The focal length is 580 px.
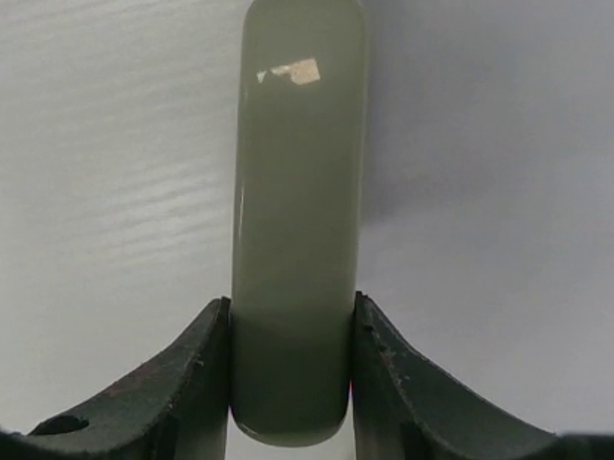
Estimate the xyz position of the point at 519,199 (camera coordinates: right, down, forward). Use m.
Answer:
(0.069, -0.010, 0.187)

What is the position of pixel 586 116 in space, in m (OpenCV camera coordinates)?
(0.085, -0.035, 0.175)

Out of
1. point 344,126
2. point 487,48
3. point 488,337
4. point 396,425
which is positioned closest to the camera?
point 396,425

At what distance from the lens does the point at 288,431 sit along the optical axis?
0.136 m

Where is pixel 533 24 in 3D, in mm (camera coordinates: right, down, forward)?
(64, -58, 163)

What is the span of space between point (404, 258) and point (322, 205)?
7.3 cm

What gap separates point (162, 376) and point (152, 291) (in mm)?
113

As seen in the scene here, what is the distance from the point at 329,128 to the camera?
126 mm

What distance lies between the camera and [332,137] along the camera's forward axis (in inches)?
4.98

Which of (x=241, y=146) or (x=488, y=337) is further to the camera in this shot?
(x=488, y=337)

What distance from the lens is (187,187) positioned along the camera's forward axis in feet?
0.602

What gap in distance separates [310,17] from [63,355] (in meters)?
0.155

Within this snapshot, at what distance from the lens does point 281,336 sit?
134mm

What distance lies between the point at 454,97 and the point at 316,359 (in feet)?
0.293

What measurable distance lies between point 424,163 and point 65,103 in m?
0.110

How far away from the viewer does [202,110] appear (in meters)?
0.173

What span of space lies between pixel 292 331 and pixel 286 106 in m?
0.051

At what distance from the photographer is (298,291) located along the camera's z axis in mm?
134

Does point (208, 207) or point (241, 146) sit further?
point (208, 207)

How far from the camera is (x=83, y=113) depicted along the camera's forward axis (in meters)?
0.173

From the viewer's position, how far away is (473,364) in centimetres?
21.5

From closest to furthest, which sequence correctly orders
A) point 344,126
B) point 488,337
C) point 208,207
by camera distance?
point 344,126
point 208,207
point 488,337

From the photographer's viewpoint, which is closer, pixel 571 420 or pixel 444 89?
pixel 444 89
